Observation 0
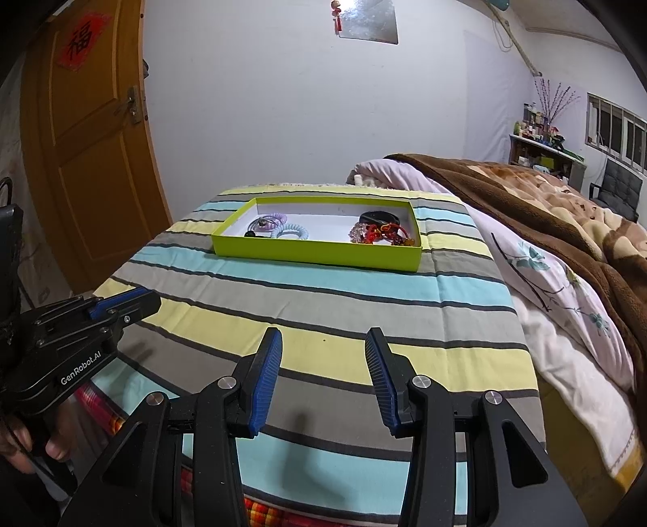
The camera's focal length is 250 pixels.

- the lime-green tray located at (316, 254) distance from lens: 301 mm
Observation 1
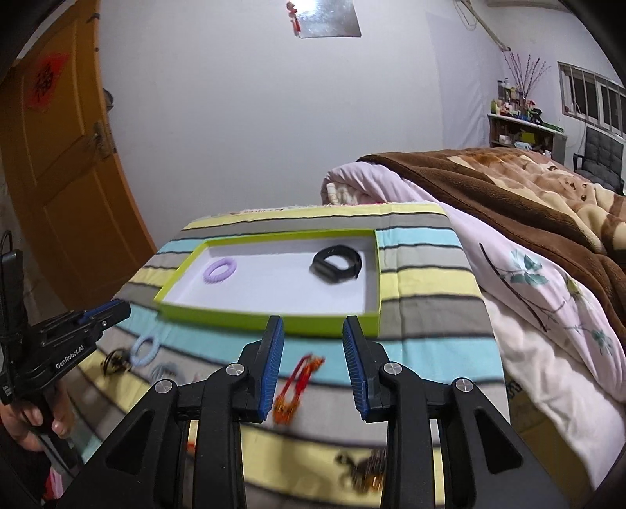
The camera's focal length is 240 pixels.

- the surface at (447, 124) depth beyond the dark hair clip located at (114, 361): 1204 mm
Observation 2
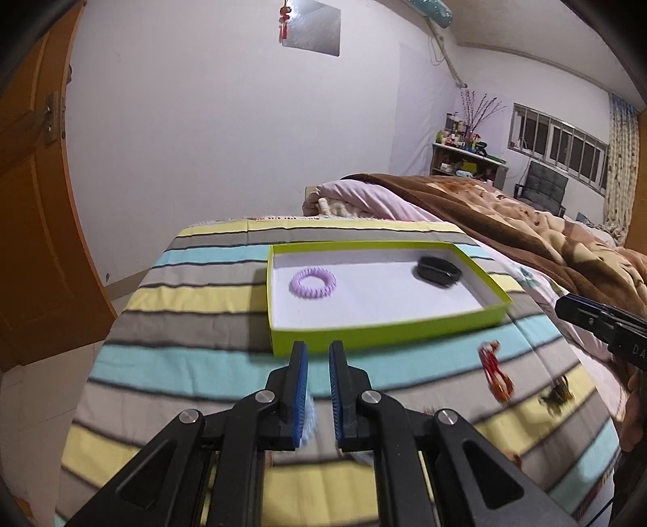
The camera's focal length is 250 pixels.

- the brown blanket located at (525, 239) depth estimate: 575 mm
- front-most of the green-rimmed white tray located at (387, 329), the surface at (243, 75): The green-rimmed white tray located at (387, 329)
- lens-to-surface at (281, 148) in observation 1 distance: 1250 mm
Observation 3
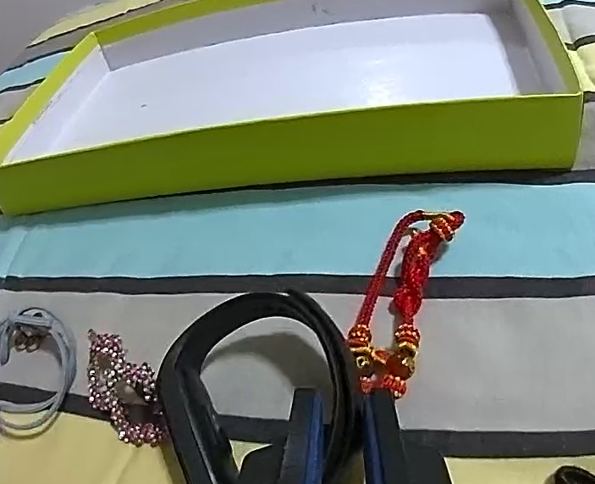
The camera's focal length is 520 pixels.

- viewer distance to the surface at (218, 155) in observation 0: 1213 mm
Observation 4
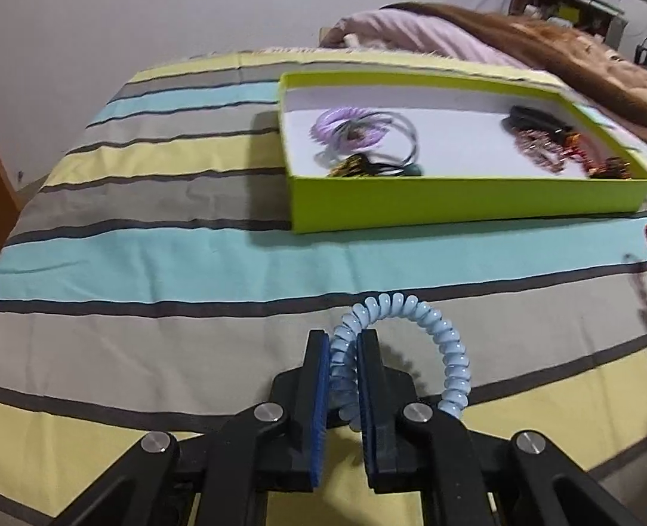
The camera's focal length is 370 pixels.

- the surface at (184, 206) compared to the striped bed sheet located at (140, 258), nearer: The striped bed sheet located at (140, 258)
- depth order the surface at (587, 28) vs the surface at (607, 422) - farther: The surface at (587, 28)
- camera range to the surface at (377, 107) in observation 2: 1421 mm
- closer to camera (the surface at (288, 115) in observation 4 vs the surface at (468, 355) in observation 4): The surface at (468, 355) in observation 4
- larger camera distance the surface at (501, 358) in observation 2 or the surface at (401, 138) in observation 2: The surface at (401, 138) in observation 2
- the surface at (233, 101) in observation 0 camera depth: 1056 mm
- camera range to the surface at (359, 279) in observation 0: 282 mm
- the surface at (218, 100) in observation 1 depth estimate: 998 mm
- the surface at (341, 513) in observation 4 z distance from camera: 104 mm
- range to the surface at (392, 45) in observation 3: 267 mm
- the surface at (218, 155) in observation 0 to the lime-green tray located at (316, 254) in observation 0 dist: 1252 mm
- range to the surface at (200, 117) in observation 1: 1020 mm
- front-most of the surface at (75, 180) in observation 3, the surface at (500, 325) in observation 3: The surface at (500, 325) in observation 3
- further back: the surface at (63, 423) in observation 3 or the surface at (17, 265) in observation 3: The surface at (17, 265) in observation 3
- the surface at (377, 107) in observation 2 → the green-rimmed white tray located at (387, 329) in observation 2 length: 1808 mm
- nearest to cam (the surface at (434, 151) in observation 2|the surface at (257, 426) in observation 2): The surface at (257, 426) in observation 2
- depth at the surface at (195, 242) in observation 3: 203 mm
